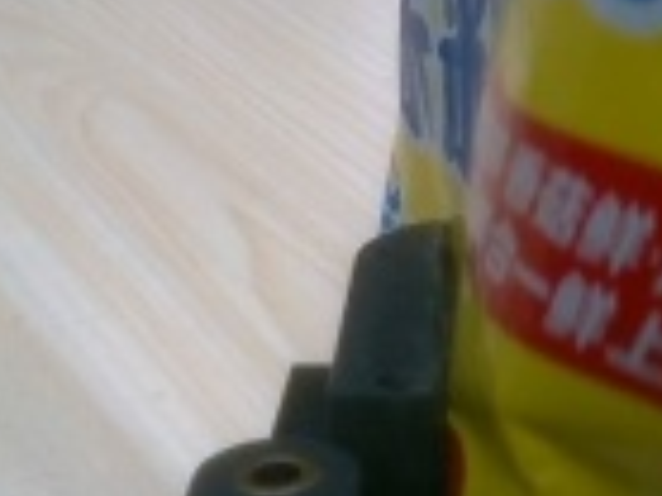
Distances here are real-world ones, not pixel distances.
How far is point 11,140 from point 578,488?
0.276 metres

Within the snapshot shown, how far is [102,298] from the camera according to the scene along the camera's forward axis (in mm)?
259

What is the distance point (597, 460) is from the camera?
56mm

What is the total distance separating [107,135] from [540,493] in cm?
28.0

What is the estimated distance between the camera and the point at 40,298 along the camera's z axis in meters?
0.254

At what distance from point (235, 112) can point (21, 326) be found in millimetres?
131

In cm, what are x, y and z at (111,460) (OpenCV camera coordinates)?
(-4.3, 4.3, 21.6)

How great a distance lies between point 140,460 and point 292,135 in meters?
0.156

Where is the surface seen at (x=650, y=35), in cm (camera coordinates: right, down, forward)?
(1.5, -1.0, 4.8)

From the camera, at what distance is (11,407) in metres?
0.223

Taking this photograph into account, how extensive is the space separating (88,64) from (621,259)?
32.9cm

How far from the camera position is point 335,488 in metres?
0.071

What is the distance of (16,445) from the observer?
0.215 m

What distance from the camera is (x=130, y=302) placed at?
26.0cm

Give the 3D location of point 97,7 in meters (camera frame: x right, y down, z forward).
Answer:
(-0.086, -0.090, 0.397)

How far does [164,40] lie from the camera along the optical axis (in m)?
0.386

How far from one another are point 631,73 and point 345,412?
3.6 cm

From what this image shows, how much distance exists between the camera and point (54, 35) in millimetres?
370
